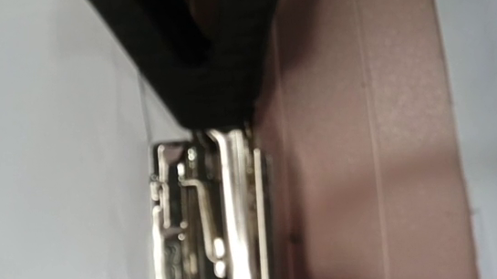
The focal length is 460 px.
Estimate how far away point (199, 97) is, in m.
0.109
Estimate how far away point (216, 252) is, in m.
0.112
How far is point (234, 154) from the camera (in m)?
0.118
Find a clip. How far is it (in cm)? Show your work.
Position in the image: (208, 180)
Opposite edges: (152, 213), (269, 208)
Size in the image = sqrt((269 - 152)**2 + (213 - 208)**2) = 117 px
Real size ~ 3.0 cm
Depth = focal length * real size / size in the image = 460 * 3.0 / 117 = 11.8 cm
